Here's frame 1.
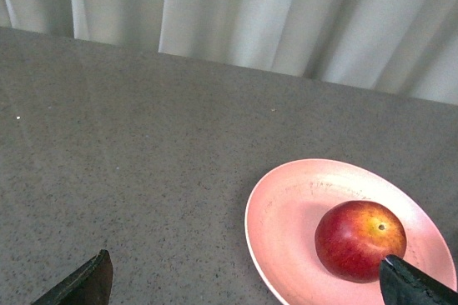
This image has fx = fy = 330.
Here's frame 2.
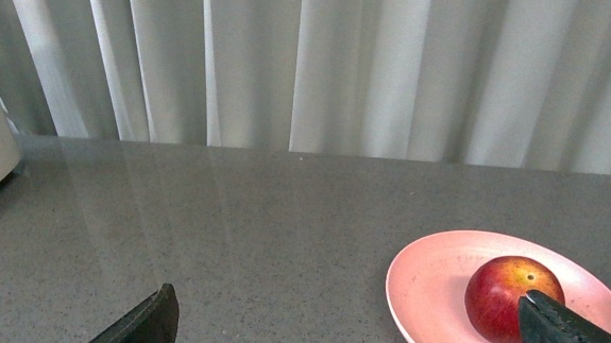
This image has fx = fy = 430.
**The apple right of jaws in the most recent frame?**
Yes.

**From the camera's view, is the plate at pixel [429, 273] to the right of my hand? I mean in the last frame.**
Yes.

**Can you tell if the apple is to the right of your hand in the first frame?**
Yes.

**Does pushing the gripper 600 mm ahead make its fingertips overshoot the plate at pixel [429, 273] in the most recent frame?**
Yes.

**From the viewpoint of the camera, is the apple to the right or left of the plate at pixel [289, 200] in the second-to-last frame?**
Right.

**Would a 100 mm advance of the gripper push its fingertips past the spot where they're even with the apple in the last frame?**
No.

